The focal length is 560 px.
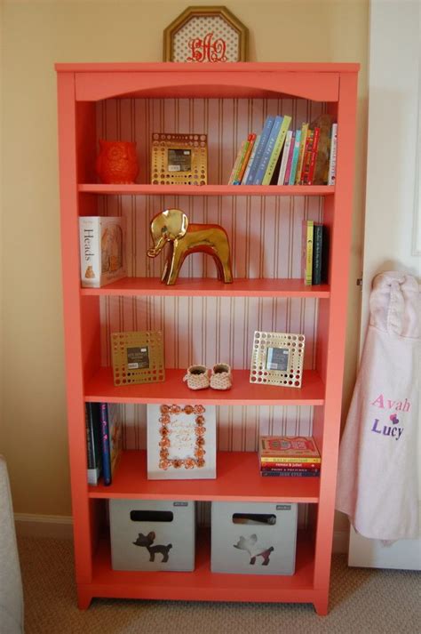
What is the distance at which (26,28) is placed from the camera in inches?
78.2

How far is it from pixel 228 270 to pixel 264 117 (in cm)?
56

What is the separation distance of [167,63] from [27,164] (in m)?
0.73

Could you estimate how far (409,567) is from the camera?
2139 mm

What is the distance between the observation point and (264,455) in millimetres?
1975

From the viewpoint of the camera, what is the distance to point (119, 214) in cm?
204

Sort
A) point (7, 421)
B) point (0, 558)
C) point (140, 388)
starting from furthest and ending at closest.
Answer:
1. point (7, 421)
2. point (140, 388)
3. point (0, 558)

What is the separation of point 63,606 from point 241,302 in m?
1.23

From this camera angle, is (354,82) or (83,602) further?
(83,602)

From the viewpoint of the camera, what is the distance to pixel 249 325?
2080 millimetres

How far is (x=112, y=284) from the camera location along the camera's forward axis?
182 cm

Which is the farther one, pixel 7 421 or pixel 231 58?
pixel 7 421

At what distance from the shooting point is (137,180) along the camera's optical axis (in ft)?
6.57

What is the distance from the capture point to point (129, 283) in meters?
1.88

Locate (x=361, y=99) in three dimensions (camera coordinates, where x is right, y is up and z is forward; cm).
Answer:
(52, 75, 193)

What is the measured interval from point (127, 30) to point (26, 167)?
60 cm

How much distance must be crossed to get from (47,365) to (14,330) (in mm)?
184

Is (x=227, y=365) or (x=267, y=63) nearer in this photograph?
(x=267, y=63)

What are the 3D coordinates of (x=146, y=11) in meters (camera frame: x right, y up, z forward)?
(-0.22, 1.06, 1.95)

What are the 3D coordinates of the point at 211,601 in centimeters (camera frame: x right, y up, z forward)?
(0, -100, 198)

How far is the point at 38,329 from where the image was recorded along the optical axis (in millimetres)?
2170

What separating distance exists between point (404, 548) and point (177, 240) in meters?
1.44

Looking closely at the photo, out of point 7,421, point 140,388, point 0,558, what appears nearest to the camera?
point 0,558
